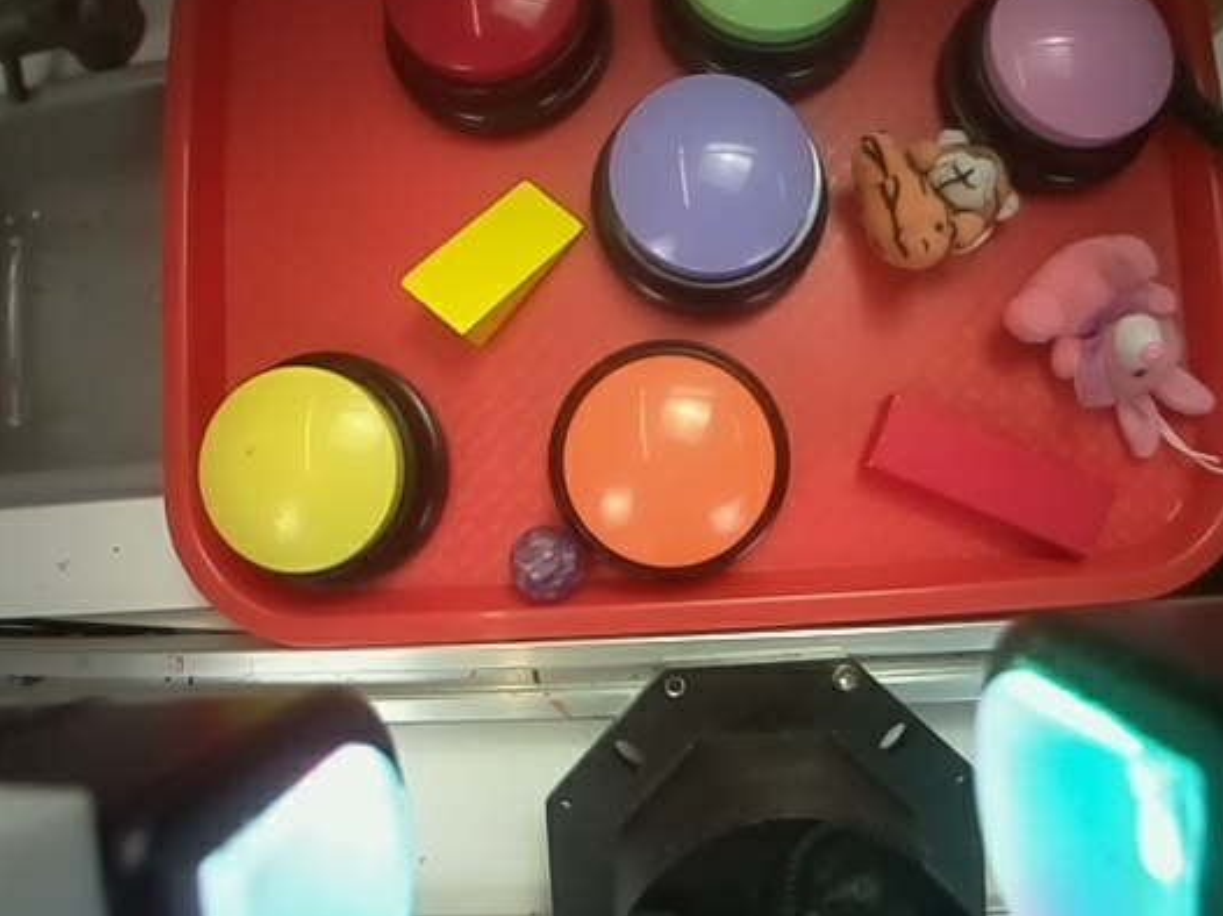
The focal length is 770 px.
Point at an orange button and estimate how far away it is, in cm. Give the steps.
Pixel: (670, 456)
Endpoints: (549, 459), (787, 459)
Apparent span = 787 - 549 = 238 px
Real span ~ 8.1 cm
Depth = focal length * real span / apparent span = 770 * 8.1 / 238 = 26.2 cm
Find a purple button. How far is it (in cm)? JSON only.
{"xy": [710, 182], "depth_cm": 25.9}
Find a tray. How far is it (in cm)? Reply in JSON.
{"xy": [296, 268], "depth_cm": 29.0}
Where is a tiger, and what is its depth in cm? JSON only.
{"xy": [928, 198], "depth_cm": 26.7}
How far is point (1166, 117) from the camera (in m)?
0.295
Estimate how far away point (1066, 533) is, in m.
0.280
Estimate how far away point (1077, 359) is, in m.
0.281
